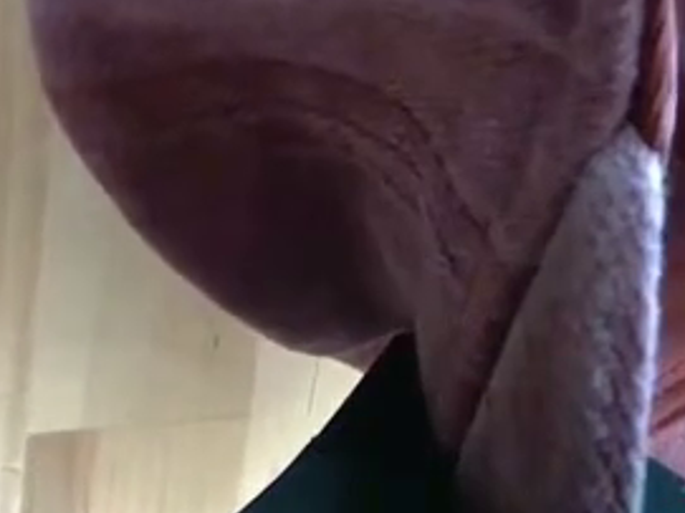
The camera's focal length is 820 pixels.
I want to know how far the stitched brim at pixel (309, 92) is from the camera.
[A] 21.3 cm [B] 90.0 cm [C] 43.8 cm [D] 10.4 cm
D
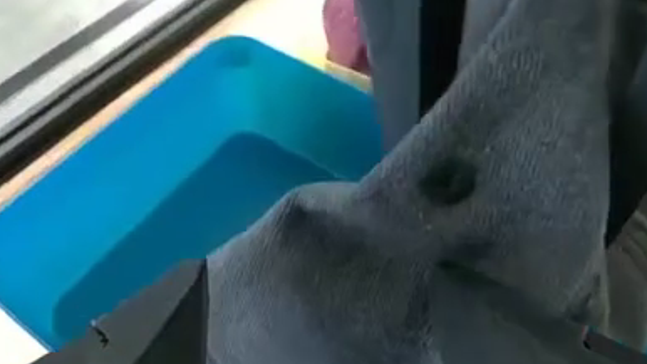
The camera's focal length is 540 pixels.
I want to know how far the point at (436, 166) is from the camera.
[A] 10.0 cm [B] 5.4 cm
A
